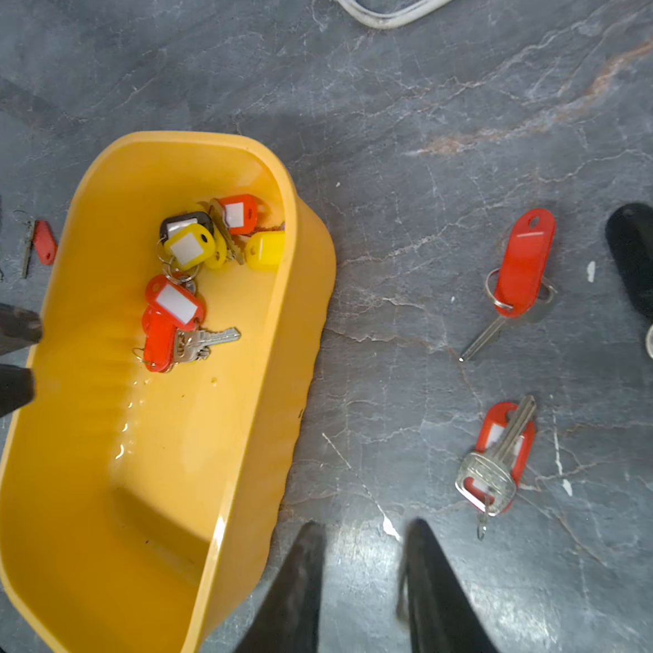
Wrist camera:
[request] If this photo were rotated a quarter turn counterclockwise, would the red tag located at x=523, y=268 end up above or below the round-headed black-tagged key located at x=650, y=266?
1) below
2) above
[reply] 1
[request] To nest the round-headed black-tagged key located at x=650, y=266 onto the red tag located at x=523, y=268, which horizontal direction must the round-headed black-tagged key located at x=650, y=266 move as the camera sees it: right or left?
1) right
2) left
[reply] 2
